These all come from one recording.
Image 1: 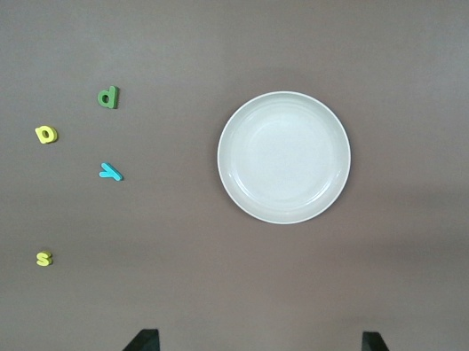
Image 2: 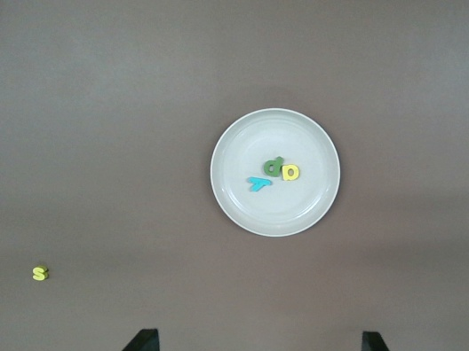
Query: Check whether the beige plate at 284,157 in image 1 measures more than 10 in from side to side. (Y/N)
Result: N.
